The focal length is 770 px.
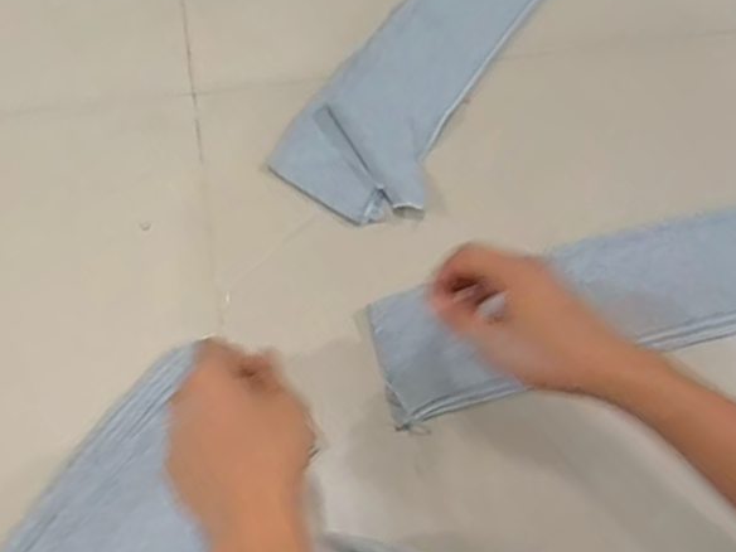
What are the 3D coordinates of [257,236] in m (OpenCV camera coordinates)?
(-0.092, -0.033, 0.639)

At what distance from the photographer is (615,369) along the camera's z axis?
459 mm

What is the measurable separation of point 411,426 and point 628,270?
0.741ft

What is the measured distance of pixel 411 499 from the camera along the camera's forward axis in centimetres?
56.2

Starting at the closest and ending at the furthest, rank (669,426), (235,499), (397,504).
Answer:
(235,499) → (669,426) → (397,504)

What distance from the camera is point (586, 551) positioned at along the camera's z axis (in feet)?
1.85

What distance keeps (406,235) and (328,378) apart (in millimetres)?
145

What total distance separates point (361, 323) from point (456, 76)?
0.27m

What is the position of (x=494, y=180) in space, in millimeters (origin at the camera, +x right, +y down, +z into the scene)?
(120, -90, 729)

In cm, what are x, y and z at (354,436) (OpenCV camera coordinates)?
(-1.0, 12.0, 57.7)

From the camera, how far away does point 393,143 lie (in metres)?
0.68

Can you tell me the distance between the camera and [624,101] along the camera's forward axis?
2.515 feet

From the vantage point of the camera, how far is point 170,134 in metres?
0.68

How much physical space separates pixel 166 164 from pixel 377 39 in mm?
233

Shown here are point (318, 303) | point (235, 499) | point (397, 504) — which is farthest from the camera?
point (318, 303)

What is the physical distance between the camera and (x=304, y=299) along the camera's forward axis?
624 mm

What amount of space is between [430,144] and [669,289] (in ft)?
0.78

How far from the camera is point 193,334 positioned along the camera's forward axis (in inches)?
24.17

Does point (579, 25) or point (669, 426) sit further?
point (579, 25)

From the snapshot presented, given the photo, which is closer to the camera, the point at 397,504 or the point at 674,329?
the point at 397,504

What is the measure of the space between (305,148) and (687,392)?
38.0cm

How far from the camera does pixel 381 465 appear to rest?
569 millimetres

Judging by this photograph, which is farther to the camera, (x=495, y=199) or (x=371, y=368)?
(x=495, y=199)
